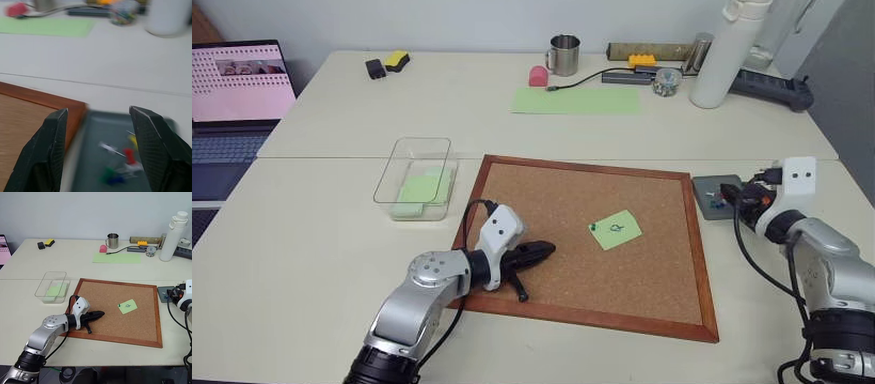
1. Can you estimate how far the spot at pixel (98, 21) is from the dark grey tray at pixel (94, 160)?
362 millimeters
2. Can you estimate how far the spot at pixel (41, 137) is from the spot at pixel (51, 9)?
501 millimeters
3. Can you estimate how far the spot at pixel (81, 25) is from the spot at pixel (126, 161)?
343 millimeters
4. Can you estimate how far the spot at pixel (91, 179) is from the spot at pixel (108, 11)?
408 millimeters
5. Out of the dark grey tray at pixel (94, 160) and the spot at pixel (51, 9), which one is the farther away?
The spot at pixel (51, 9)
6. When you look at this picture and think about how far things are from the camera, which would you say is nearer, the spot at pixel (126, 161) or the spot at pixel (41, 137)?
The spot at pixel (41, 137)
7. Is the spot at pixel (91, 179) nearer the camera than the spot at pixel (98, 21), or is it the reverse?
The spot at pixel (91, 179)
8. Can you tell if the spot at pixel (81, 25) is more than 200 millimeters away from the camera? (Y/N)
Y
